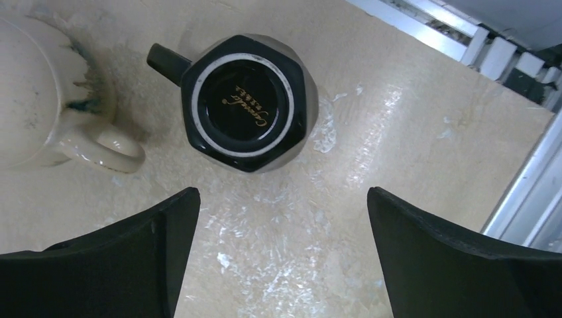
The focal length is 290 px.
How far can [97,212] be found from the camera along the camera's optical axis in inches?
10.05

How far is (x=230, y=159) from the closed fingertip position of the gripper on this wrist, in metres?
0.03

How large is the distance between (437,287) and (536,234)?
0.26 metres

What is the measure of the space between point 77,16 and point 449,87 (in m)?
0.31

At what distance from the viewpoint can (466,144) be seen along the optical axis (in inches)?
9.92

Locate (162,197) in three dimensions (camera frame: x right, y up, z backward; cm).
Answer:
(-10.9, -3.0, -25.4)

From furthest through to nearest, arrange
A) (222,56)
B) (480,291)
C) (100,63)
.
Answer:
1. (100,63)
2. (222,56)
3. (480,291)

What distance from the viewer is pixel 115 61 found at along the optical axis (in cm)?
23.1

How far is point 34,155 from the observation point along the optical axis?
174 millimetres

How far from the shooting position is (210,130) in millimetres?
133

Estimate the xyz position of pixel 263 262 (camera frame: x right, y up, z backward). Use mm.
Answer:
(-21, -92, -268)

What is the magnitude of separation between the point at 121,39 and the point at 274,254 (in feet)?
0.73

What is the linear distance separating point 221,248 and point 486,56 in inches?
11.58

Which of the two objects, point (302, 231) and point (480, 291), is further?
point (302, 231)

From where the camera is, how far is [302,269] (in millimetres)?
271

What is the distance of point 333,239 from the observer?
0.27 meters

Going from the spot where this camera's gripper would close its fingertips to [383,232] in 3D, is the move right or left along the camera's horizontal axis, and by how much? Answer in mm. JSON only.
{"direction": "right", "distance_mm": 44}

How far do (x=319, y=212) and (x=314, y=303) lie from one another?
94 millimetres

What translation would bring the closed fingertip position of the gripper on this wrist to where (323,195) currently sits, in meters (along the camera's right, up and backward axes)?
(0.034, -0.013, -0.108)

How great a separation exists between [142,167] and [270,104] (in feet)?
0.55

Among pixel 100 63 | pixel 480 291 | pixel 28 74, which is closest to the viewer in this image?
pixel 480 291

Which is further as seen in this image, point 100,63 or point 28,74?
point 100,63

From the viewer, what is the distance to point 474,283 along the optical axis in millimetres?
67

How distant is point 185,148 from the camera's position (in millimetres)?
246

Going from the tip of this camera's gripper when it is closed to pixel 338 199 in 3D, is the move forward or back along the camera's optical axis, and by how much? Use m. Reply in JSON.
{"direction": "forward", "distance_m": 0.109}

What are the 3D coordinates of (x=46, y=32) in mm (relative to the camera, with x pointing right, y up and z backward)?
(-146, 80, -173)

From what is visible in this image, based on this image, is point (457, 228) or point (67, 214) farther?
point (67, 214)
